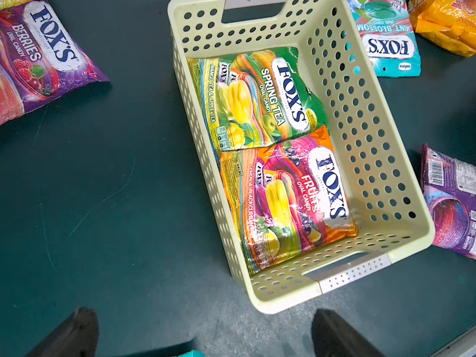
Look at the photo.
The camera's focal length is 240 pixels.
The pale yellow-green basket at [368, 125]: how far above or below the gripper axis, as the wrist camera sees it? Use millimeters. Roughly is fine.
=> up by 18
Question for the scene: gripper goes 450 mm ahead in its facing direction — is the pale yellow-green basket at [368, 125] still beyond it?
=> no
How much do the fingers need to go left or right to get in line with the pale yellow-green basket at [368, 125]? Use millimeters. Roughly is fine.
=> right by 190
